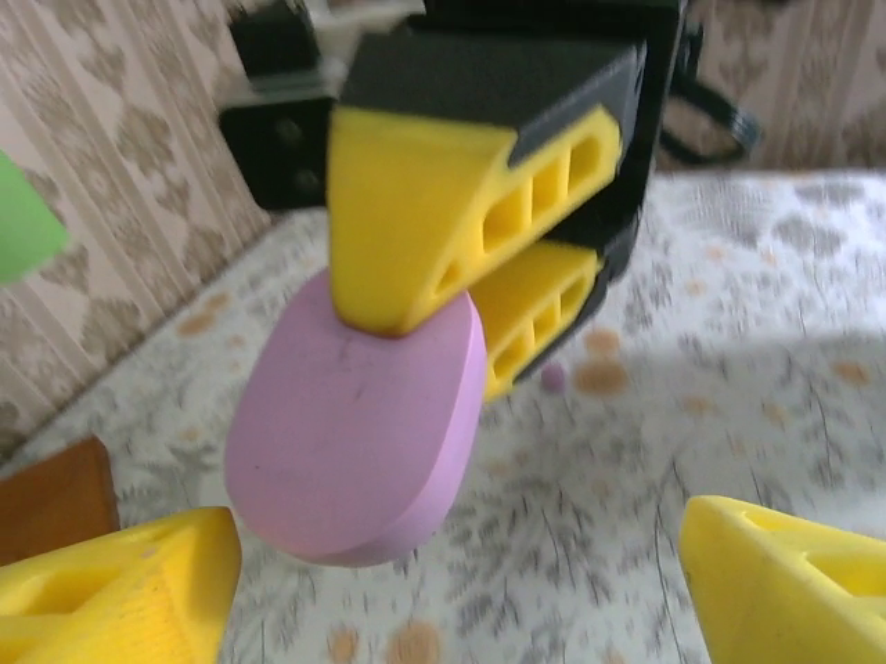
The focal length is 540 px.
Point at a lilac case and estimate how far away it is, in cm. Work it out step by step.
Location: (353, 443)
Edge pixels: (239, 403), (473, 440)
Size in pixels = √((473 − 239)² + (440 − 403)²) = 237 px
True size ≈ 4.2 cm
Depth = focal length × true size / size in pixels = 540 × 4.2 / 237 = 9.6 cm
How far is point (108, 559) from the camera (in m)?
0.070
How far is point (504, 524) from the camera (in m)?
0.317
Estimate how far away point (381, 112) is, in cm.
9.3
